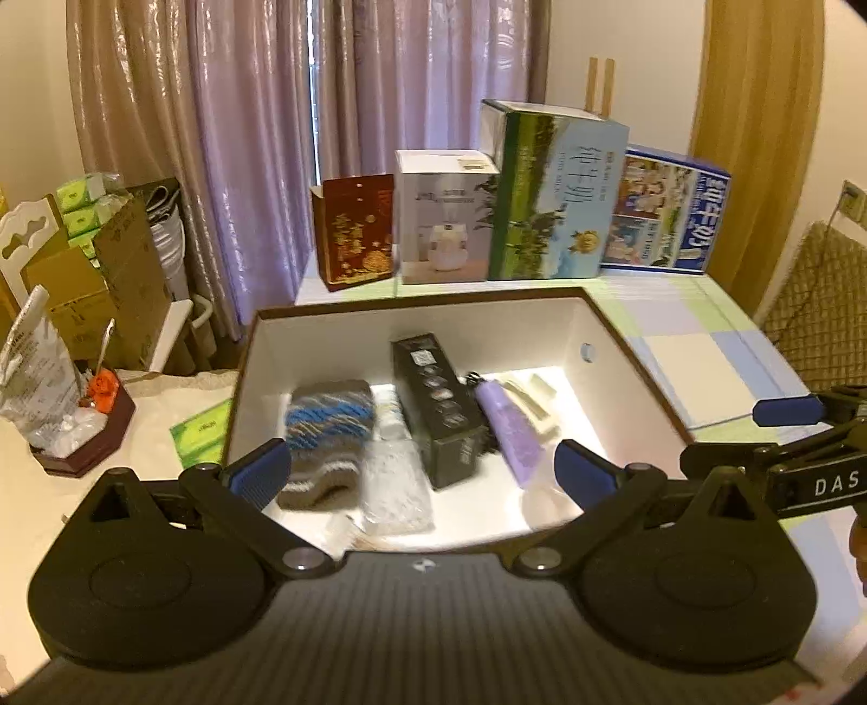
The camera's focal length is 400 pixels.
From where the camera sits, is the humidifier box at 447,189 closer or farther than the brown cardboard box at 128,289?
closer
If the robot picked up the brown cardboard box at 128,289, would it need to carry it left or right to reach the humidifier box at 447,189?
right
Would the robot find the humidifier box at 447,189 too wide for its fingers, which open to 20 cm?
no
